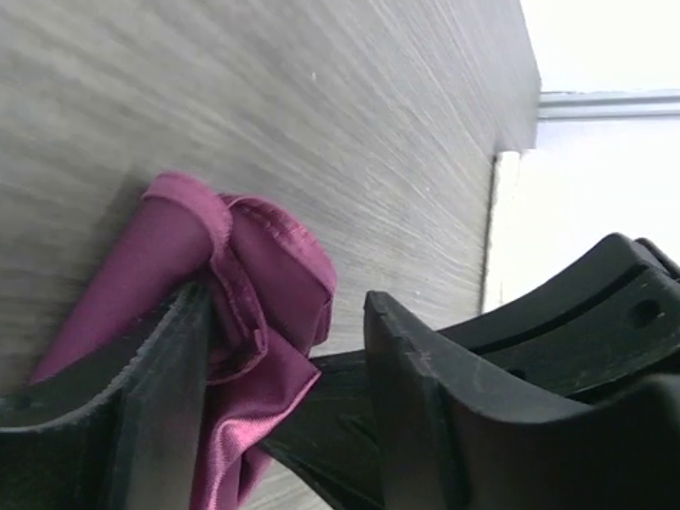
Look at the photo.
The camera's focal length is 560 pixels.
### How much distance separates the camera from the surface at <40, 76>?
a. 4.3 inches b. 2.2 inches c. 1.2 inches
a.

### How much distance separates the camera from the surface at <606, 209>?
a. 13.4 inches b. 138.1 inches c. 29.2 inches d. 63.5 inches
c.

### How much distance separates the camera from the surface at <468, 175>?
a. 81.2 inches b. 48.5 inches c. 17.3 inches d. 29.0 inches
c.

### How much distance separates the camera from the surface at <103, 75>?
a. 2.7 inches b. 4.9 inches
b.

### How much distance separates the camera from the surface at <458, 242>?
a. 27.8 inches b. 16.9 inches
b.

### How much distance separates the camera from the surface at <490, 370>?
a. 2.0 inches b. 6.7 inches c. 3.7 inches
c.

